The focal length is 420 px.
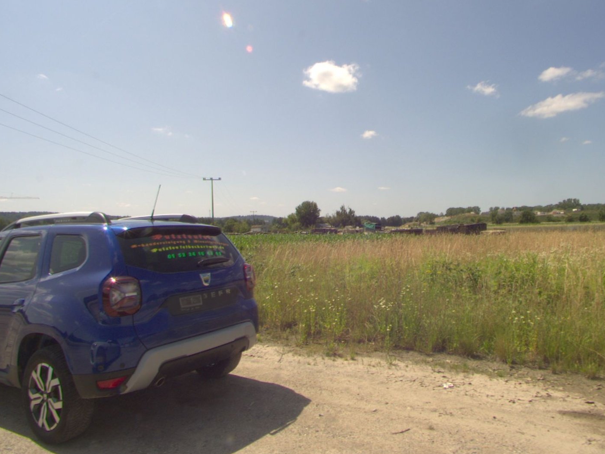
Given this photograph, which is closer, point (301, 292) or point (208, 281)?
point (208, 281)

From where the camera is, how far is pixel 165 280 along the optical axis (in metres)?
3.30

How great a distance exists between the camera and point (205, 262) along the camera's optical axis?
3.57 m

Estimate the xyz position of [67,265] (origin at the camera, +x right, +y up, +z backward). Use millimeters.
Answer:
(-1766, -281, -3377)

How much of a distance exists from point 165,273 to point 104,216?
2.21 feet

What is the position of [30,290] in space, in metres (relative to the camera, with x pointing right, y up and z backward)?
(-2.13, -0.48, -3.54)

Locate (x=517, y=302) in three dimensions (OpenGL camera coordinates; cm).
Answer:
(285, -96, -537)

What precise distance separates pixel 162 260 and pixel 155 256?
131 millimetres

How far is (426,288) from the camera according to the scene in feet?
23.0

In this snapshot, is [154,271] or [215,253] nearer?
[154,271]

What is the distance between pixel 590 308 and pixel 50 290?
5.61 m

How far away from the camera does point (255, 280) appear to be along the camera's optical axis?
4.30m

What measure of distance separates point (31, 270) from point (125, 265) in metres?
0.99

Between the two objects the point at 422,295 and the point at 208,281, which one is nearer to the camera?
the point at 208,281

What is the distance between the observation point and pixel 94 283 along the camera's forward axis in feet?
10.3

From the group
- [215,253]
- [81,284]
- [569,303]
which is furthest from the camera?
[569,303]

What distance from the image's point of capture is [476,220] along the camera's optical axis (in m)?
59.1

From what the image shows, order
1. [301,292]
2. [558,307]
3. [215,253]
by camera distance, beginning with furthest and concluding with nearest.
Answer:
[301,292] → [558,307] → [215,253]

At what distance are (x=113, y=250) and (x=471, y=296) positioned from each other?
5075mm

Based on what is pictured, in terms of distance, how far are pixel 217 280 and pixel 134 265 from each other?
2.37 feet

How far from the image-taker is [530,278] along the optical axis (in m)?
6.45

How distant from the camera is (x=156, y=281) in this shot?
3.23m

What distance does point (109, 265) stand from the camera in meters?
3.15
